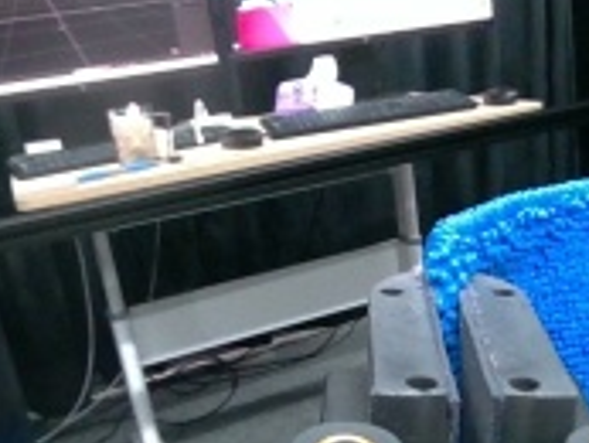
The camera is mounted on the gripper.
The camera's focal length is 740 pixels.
- nearer the camera? the spot at pixel (549, 1) or the black keyboard at pixel (369, 107)
- the black keyboard at pixel (369, 107)
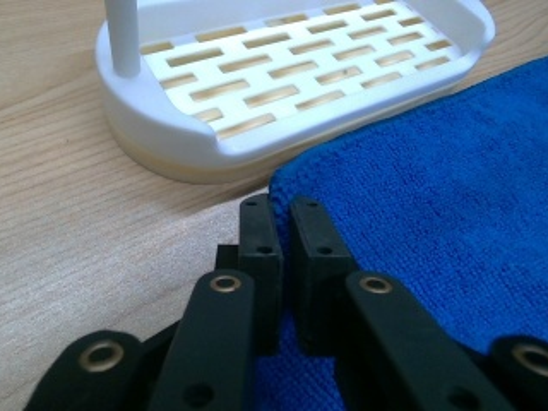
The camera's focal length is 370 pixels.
- nearer the camera? the spot at pixel (112, 286) or the rack at pixel (290, 77)
- the spot at pixel (112, 286)
